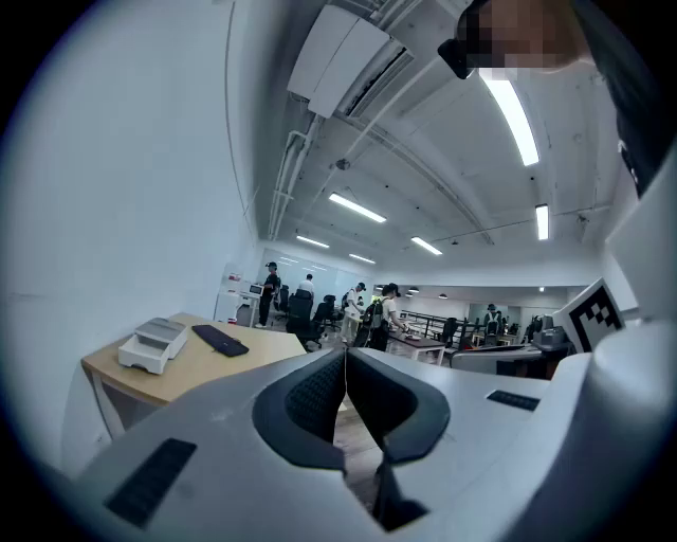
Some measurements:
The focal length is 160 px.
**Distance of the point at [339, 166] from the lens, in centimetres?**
186.1 centimetres.

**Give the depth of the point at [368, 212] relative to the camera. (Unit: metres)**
Depth: 2.804 metres.

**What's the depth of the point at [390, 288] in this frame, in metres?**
Roughly 2.288 metres from the viewpoint.

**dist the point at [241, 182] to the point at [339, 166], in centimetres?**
Estimated: 122.6 centimetres.

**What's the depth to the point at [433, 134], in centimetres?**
That's 152.6 centimetres.

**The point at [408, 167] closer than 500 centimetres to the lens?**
Yes.

